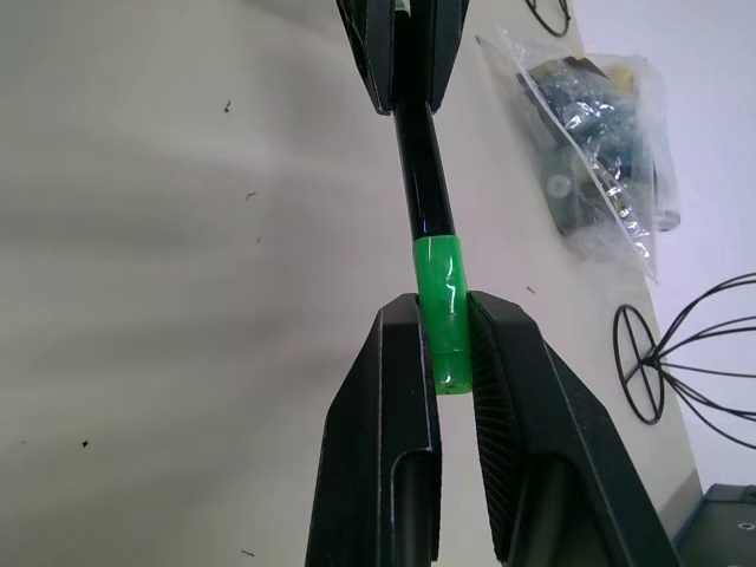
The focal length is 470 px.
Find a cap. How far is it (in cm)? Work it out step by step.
Position in the image: (443, 310)
Edges: (435, 236), (456, 393)
Span in the image = √((456 - 435)² + (393 - 236)²) = 158 px
True span ≈ 3.3 cm
Depth = focal length · true span / span in the image = 470 · 3.3 / 158 = 9.8 cm
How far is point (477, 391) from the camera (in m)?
0.086
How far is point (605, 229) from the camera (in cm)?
41.4
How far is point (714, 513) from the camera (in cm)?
51.3
